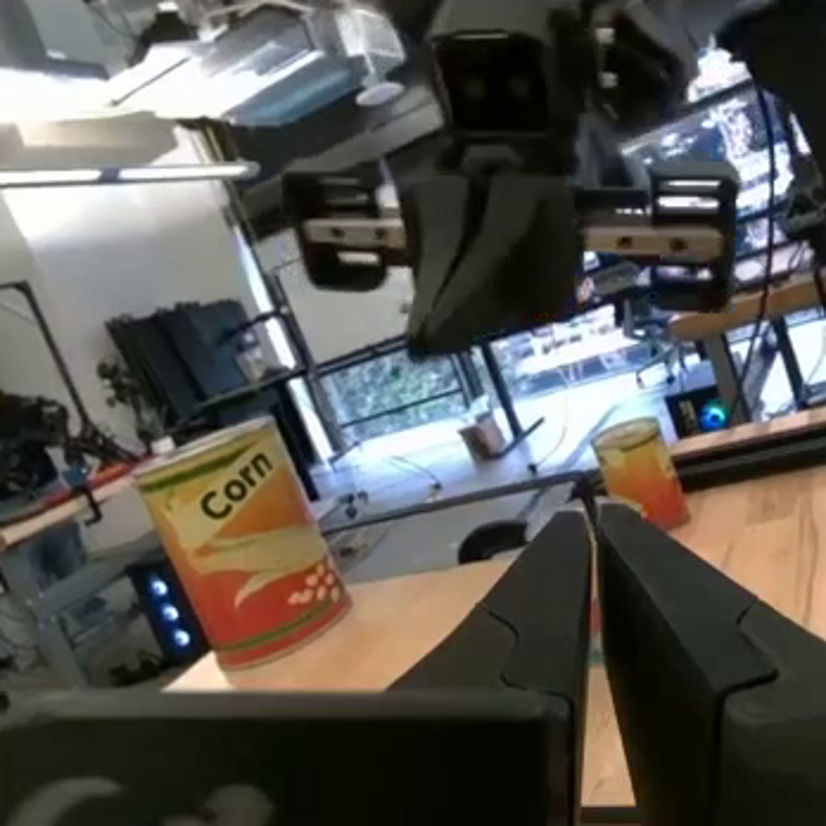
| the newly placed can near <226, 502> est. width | 2.4 inches |
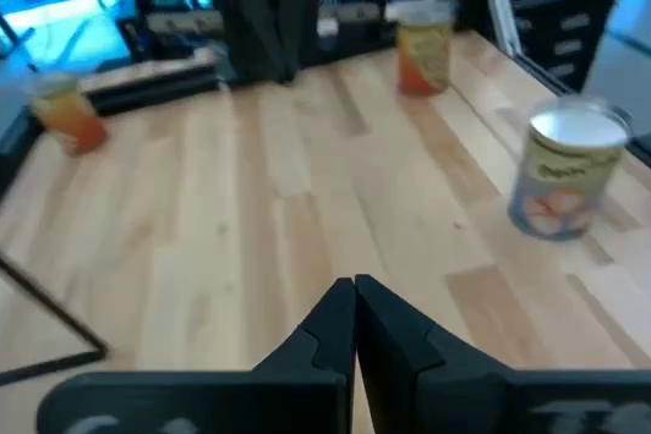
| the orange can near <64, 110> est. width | 2.6 inches |
